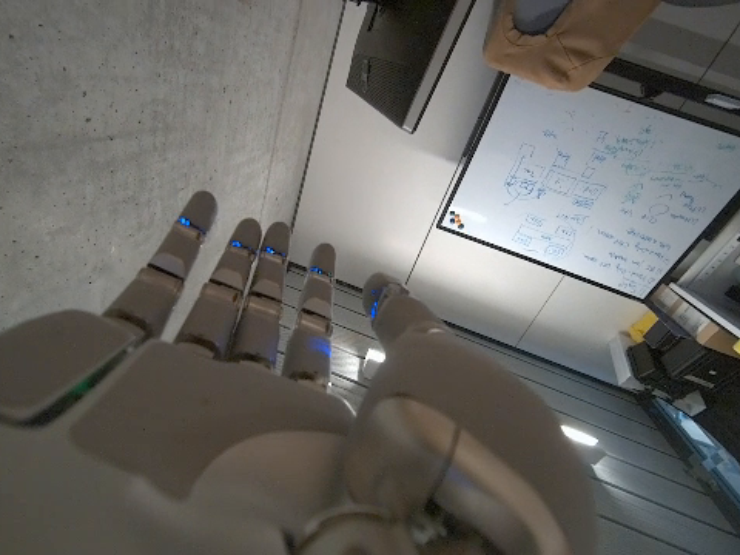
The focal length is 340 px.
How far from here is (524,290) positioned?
2384 millimetres

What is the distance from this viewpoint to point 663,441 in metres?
2.290

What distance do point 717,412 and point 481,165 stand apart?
5.607 feet

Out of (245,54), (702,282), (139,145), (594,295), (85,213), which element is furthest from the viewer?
(594,295)

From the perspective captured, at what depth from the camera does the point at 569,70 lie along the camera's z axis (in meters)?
1.415

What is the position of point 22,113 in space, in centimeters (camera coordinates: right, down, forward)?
(-43.0, -18.9, 36.2)

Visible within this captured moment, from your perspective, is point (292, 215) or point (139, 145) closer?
point (139, 145)

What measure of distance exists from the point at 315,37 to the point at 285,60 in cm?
38.5

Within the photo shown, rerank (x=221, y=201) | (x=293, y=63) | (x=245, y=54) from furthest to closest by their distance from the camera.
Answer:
(x=293, y=63)
(x=221, y=201)
(x=245, y=54)

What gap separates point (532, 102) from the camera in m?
1.724

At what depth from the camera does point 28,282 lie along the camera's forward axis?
432 millimetres

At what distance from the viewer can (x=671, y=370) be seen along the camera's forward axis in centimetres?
206.9

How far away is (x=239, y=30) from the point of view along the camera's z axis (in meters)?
0.835

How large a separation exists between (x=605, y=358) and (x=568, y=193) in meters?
1.219

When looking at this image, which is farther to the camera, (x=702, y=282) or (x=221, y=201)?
(x=702, y=282)

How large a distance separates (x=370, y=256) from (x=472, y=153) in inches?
35.06

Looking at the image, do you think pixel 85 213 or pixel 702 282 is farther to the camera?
pixel 702 282

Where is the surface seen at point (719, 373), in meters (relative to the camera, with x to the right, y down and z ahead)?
(1.704, 0.449, 2.007)

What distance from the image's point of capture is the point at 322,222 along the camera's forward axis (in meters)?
2.345

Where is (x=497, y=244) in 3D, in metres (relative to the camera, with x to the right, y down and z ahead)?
(0.671, -0.165, 2.016)

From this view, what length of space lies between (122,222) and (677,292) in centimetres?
248.4

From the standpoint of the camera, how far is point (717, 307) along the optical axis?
192.2 cm

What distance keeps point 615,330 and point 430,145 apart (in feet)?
5.211
